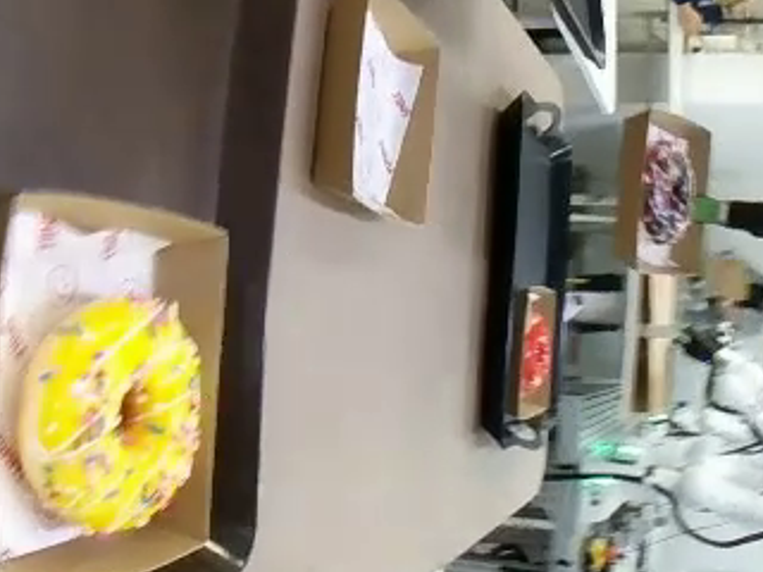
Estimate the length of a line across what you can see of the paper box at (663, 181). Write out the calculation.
Actual span ≈ 14.1 cm
Endpoints: (656, 269), (669, 112)
Span in the image = sqrt((669 - 656)^2 + (269 - 112)^2) = 158 px
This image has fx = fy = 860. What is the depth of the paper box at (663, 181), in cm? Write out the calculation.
Depth = focal length * actual span / span in the image = 860 * 14.1 / 158 = 76.7 cm
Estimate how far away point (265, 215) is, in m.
0.43
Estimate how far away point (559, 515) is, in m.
2.49
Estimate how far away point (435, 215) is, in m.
0.74
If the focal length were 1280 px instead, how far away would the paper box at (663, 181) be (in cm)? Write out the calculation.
Depth = focal length * actual span / span in the image = 1280 * 14.1 / 158 = 114.2 cm
